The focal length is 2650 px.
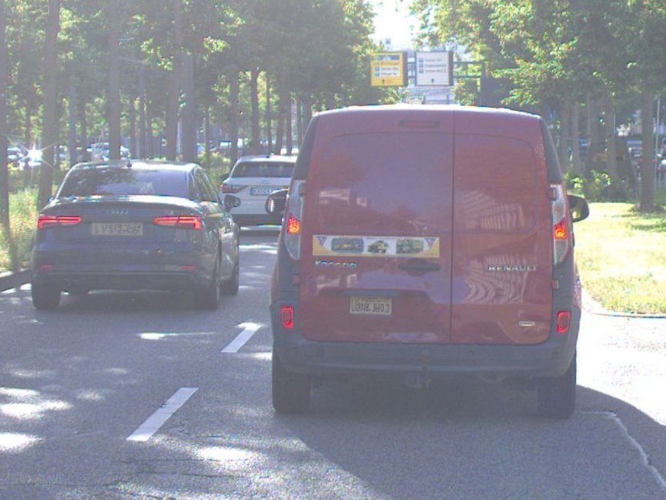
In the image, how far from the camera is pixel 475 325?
46.4 ft

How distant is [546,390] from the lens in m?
14.7

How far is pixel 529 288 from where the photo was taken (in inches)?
558

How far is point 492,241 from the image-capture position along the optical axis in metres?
14.2

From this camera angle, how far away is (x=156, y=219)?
2356 cm

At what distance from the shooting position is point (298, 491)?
11.8 meters

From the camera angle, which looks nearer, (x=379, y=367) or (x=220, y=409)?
(x=379, y=367)

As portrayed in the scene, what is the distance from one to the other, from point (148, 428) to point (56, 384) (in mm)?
2526

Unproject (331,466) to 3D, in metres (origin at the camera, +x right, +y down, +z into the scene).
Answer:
(-0.01, 1.03, 12.78)

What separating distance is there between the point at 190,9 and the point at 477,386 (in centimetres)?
4695

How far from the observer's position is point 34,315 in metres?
23.3

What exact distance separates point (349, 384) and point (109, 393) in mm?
2197

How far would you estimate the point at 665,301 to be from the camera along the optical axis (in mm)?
24542

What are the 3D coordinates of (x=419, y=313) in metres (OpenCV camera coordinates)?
(0.46, 0.34, 14.27)

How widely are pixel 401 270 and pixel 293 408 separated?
101cm

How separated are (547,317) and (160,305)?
10.9 m

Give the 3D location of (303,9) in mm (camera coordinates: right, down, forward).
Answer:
(-862, -7101, 78889)

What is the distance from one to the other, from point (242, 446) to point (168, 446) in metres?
0.38

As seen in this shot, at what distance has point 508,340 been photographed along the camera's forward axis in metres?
14.1

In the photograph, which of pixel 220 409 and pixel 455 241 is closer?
pixel 455 241

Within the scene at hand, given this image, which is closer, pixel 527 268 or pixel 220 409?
pixel 527 268
